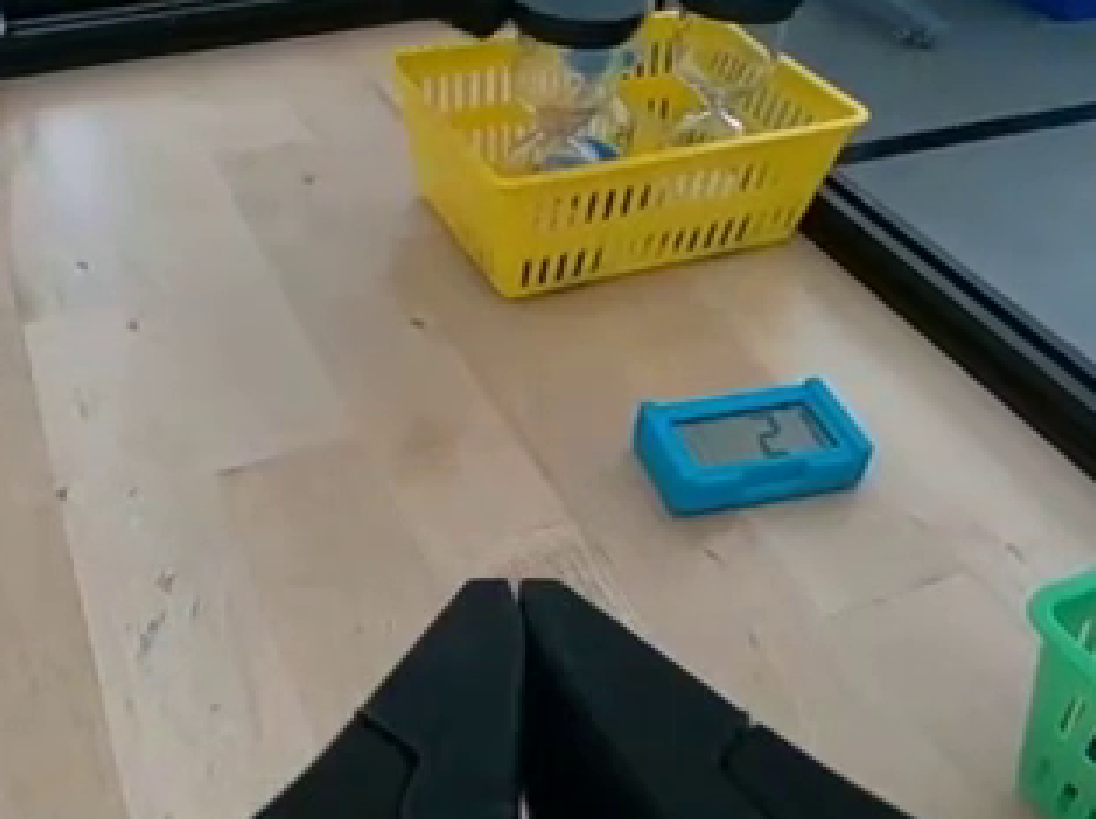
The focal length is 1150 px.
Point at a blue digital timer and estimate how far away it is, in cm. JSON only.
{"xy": [751, 446], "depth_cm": 34.5}
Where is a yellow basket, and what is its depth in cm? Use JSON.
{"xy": [663, 208], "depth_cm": 41.2}
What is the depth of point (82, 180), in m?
0.48
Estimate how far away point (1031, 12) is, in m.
2.76
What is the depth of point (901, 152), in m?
2.23
